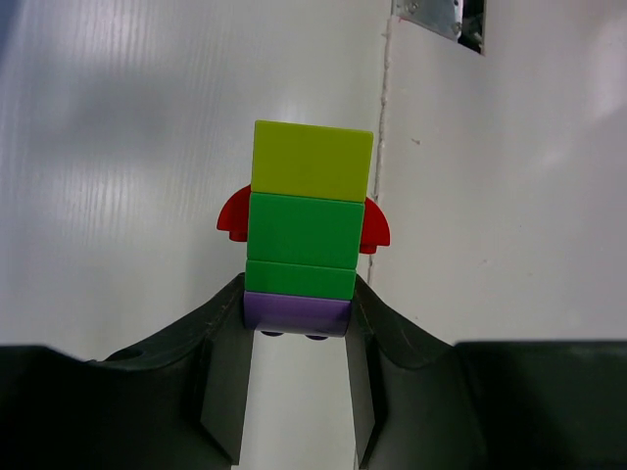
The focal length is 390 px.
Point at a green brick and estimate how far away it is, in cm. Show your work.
Pixel: (292, 229)
Opposite edges: (248, 225), (360, 236)
Apparent size = √((360 − 248)² + (236 − 225)²) = 113 px
Actual size ≈ 3.2 cm
Distance = focal length × actual size / apparent size = 390 × 3.2 / 113 = 11.0 cm
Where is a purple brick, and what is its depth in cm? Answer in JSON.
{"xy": [268, 312], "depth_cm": 11.9}
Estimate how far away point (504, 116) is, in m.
0.447
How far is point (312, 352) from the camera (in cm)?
33.9
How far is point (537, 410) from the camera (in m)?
0.030
